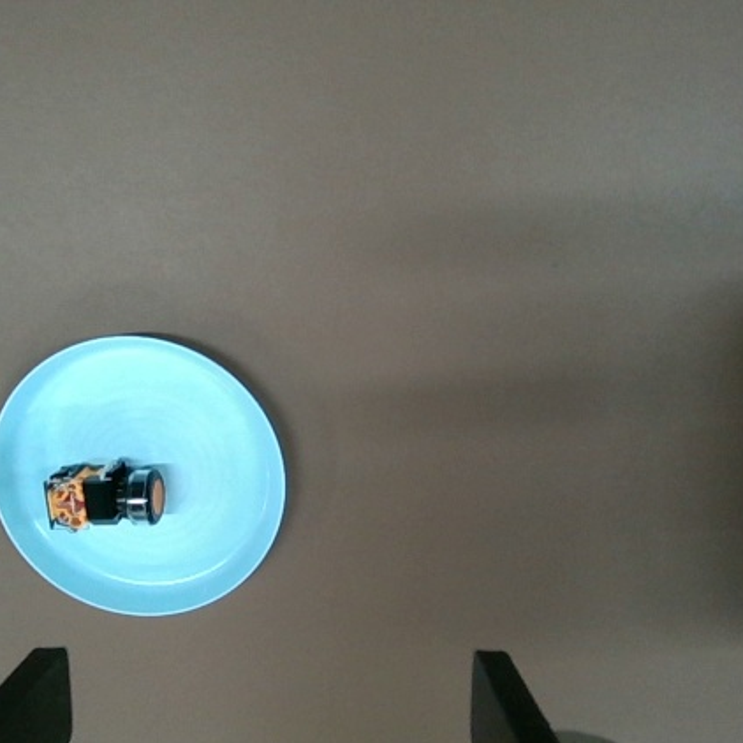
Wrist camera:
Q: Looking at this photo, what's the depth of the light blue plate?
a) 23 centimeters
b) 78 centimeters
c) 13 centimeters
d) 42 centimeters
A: d
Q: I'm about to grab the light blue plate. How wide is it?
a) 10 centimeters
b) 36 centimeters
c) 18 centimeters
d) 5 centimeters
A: c
